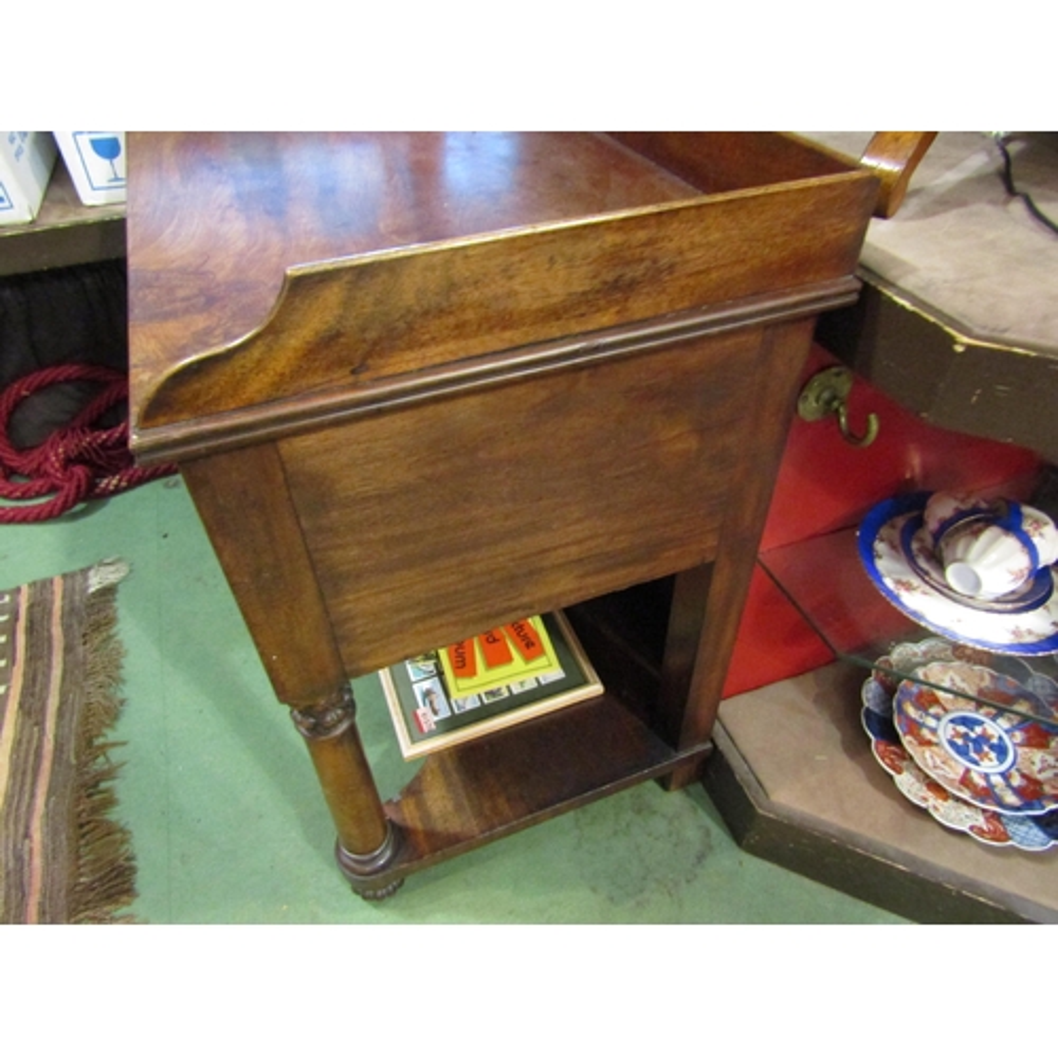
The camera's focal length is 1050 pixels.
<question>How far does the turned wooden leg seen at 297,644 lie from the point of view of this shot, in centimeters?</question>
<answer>111.8 centimeters</answer>
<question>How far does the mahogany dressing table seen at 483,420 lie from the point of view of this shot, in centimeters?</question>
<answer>103.3 centimeters</answer>
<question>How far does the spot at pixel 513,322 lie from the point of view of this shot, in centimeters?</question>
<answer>97.6 centimeters</answer>
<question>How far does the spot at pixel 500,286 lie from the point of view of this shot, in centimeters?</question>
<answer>94.7 centimeters</answer>
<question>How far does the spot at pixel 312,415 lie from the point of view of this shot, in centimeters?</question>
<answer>94.5 centimeters</answer>
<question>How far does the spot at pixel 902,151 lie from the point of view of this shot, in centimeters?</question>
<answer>108.3 centimeters</answer>
